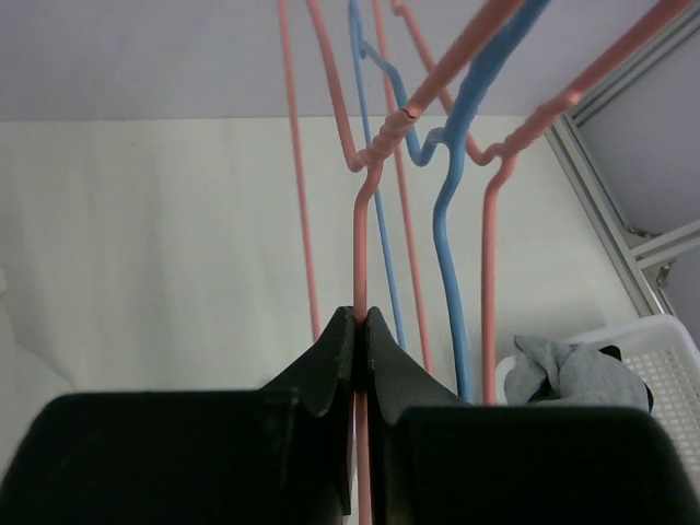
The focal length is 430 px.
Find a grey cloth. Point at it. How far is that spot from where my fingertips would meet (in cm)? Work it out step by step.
Where the fingertips would meet: at (358, 318), depth: about 14.9 cm
Grey cloth: at (584, 376), depth: about 44.1 cm
Forward = object depth - fingertip depth = 44.1 - 14.9 = 29.2 cm
Right of the fingertips: about 23.7 cm
Down from the fingertips: about 9.9 cm
Straight-line distance = sqrt(forward^2 + right^2 + down^2) = sqrt(29.2^2 + 23.7^2 + 9.9^2) = 38.9 cm
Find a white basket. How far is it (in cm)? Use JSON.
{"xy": [657, 347], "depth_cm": 61.2}
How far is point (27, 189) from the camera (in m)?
0.474
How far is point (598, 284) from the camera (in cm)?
71.9
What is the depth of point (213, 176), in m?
0.556
